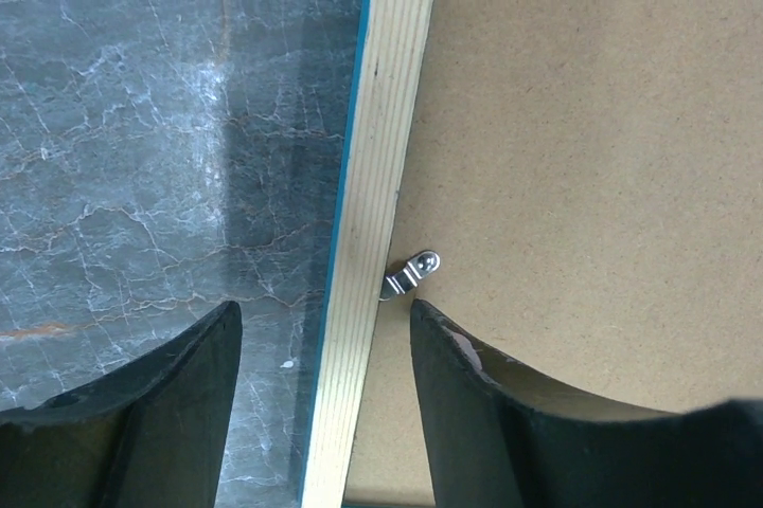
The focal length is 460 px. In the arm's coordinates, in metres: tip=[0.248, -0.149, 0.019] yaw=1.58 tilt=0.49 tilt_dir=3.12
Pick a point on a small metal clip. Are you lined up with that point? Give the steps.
Small metal clip: at (423, 264)
Going straight down, the gripper lands at: (323, 301)
Gap right in the picture ≈ 0.033 m
Gap up in the picture ≈ 0.013 m
Picture right, in the arm's axes = (cos(yaw), sin(yaw)) = (cos(1.58), sin(1.58)) = (-0.009, 1.000)
Picture up, in the arm's axes = (-sin(yaw), cos(yaw)) = (-1.000, -0.009)
Move = gap right * picture right + gap up * picture up = 0.033 * (-0.009, 1.000) + 0.013 * (-1.000, -0.009) = (-0.013, 0.033) m
Target = tip + move = (0.248, -0.149) + (-0.013, 0.033) = (0.235, -0.116) m
Length of the move = sqrt((-0.013)^2 + 0.033^2) = 0.035 m
Lined up (within 0.02 m)? 0.035 >= 0.02, so no
